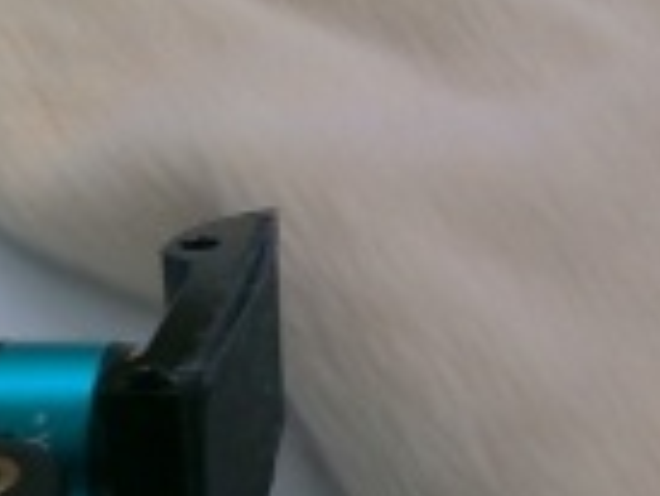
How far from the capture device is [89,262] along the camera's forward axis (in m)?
0.193

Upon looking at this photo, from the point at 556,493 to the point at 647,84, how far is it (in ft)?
0.379

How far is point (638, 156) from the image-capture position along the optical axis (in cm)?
22.1

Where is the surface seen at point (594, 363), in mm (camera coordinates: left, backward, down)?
(-46, -179, 20)

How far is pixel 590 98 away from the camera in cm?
23.3

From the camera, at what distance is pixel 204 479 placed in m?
0.077

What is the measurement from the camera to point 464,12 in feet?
0.816

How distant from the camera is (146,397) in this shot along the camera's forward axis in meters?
0.076

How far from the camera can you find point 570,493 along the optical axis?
0.160m

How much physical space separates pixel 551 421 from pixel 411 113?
0.256 ft

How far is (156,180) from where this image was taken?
191 millimetres

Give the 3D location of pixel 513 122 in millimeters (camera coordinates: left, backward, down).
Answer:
(-40, -223, -27)

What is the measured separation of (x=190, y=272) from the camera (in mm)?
94

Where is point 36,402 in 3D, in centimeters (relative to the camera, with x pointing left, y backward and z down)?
(2.2, -8.1, 1.2)
